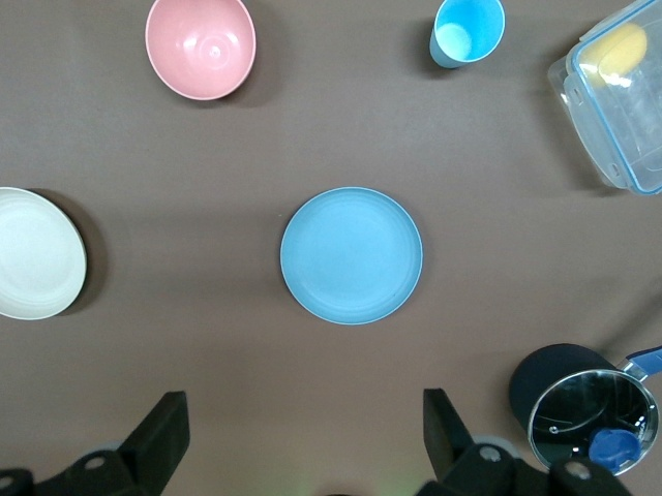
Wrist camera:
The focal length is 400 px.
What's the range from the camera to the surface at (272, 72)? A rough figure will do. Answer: 21 in from the camera.
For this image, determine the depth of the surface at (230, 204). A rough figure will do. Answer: I'd estimate 22 in.
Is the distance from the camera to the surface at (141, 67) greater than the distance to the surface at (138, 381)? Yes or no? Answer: no
